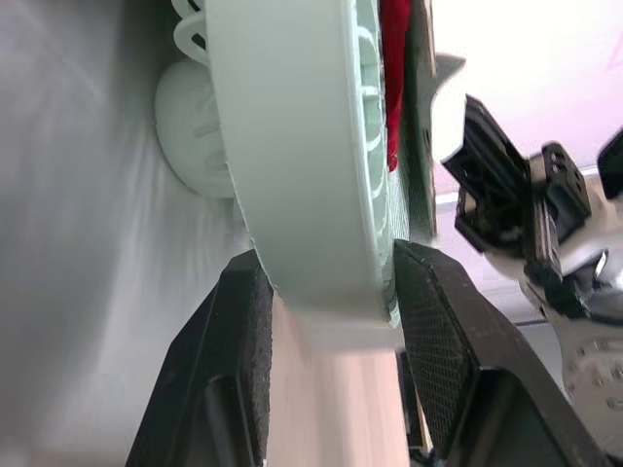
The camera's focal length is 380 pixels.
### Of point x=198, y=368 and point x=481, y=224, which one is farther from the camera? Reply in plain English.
I think point x=481, y=224.

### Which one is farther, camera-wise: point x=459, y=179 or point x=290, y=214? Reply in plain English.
Point x=459, y=179 is farther.

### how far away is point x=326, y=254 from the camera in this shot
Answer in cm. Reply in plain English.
Approximately 7 cm.

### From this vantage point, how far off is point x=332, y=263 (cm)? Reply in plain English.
7 cm, roughly.

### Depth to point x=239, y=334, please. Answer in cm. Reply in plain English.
It's roughly 6 cm from the lens.

